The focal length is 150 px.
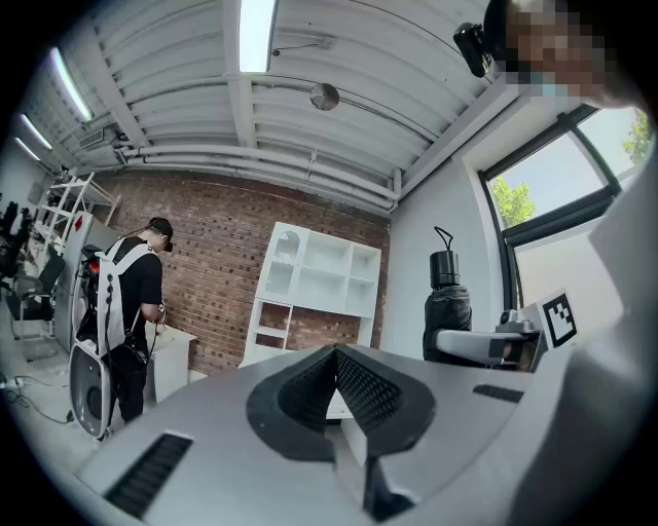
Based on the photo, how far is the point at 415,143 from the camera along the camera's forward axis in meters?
1.196

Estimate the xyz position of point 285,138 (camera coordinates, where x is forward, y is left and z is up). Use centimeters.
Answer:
(138.9, 49.5, 138.7)

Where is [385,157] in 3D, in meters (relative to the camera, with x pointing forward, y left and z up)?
(1.442, -0.598, 1.162)

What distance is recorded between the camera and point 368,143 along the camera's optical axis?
1.329 meters

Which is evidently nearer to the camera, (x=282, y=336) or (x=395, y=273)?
(x=282, y=336)

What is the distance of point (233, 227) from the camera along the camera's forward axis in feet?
4.707

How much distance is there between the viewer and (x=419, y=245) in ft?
4.501

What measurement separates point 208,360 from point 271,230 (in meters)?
1.447

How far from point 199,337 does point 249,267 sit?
0.850m

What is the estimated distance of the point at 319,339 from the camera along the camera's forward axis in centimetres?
141.3

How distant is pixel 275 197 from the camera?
5.316ft

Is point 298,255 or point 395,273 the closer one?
point 298,255

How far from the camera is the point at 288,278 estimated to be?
1.174m

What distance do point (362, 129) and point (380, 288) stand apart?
1.685 meters

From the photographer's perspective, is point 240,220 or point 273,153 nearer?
point 273,153

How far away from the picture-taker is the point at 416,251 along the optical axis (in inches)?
55.25

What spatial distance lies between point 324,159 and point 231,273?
161.4 centimetres
